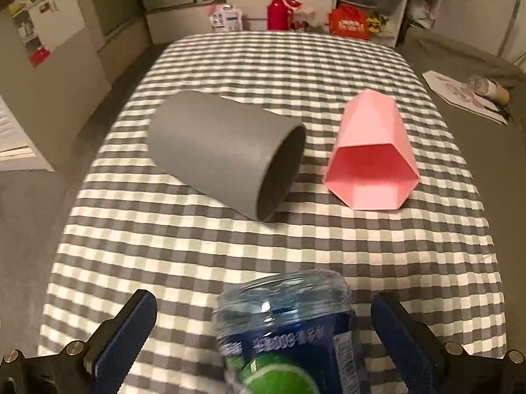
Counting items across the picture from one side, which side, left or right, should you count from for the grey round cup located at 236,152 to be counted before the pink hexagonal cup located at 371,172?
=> left
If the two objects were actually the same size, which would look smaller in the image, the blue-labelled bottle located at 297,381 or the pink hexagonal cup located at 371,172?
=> the pink hexagonal cup
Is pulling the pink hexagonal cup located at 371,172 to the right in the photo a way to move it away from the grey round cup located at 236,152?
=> yes
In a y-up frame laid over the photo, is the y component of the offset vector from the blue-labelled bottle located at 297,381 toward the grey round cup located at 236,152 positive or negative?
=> positive
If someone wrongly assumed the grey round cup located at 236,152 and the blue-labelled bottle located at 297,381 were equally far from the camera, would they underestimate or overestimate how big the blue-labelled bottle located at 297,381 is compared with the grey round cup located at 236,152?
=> overestimate
